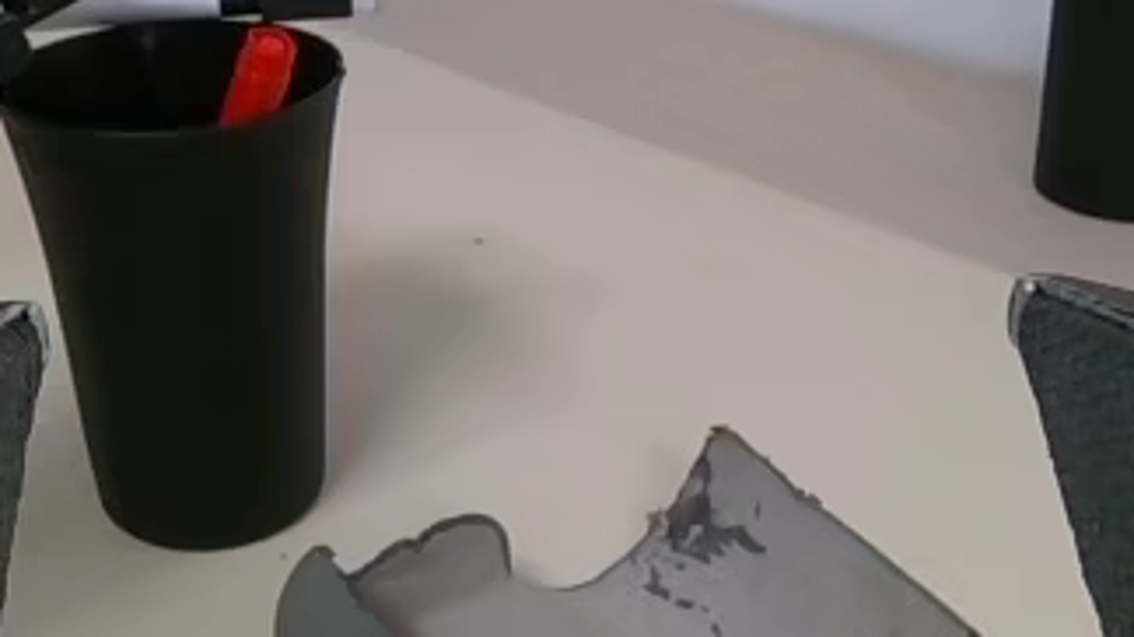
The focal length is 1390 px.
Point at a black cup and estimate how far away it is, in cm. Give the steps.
Position in the image: (110, 96)
Edge pixels: (168, 26), (168, 544)
Size in the image = 544 - 26 = 518 px
True size: about 12.3 cm
Depth = focal length * true size / size in the image = 1390 * 12.3 / 518 = 33.0 cm
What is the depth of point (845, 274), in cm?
45.1
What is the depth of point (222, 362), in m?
0.302
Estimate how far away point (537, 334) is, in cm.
42.0
